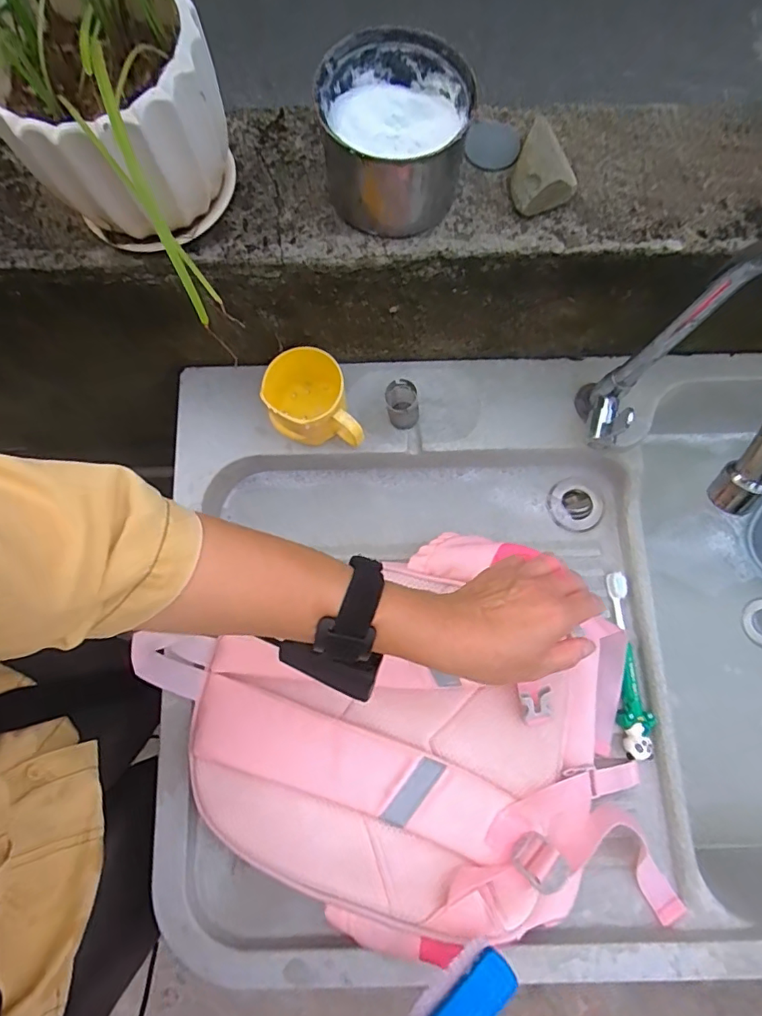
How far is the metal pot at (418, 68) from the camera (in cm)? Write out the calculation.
Edges: (394, 27), (394, 238)
Actual size ≈ 14.9 cm
Size in pixels = 238 - 27 = 211 px
Focal length ≈ 520 px
Depth = focal length * actual size / size in pixels = 520 * 14.9 / 211 = 36.7 cm
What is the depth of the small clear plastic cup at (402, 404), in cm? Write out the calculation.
Edges: (399, 379), (406, 430)
Actual size ≈ 5.0 cm
Size in pixels = sqrt((406 - 399)^2 + (430 - 379)^2) = 51 px
Depth = focal length * actual size / size in pixels = 520 * 5.0 / 51 = 51.0 cm
